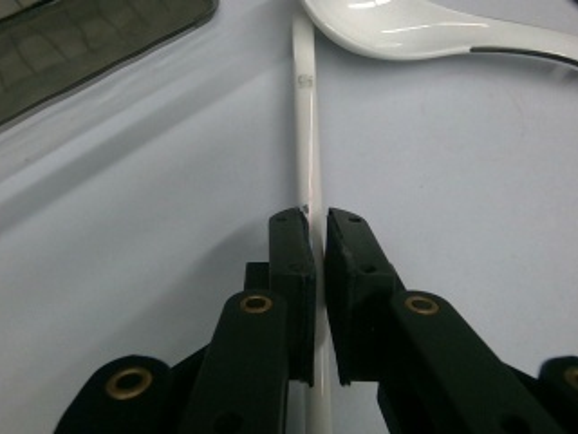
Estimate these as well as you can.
<question>From where this photo was taken, how far away is the white chopstick at (x=306, y=127)? Tell me briefly.</question>
<answer>The white chopstick at (x=306, y=127) sits about 13.4 centimetres away.</answer>
<question>Ranking point (x=428, y=295) and point (x=83, y=123) by distance from the camera, which comes out farther? Tell me briefly.</question>
<answer>That's point (x=83, y=123).</answer>
<question>Range to point (x=571, y=331)? Tell me briefly.</question>
<answer>About 12.1 centimetres.</answer>
<question>depth of point (x=506, y=122)
Tell me briefly.</question>
<answer>About 14.7 centimetres.</answer>
<question>Is the camera more than 26 centimetres away from point (x=521, y=299)?</question>
<answer>No</answer>
<question>Please compute the straight-line distance between the white chopstick at (x=306, y=127) and point (x=316, y=250). Tell me briefly.</question>
<answer>Close to 5.2 centimetres.</answer>
<question>Ranking point (x=425, y=226) and point (x=316, y=250) by distance from the camera, which comes out farther? Tell me briefly.</question>
<answer>It would be point (x=425, y=226).</answer>
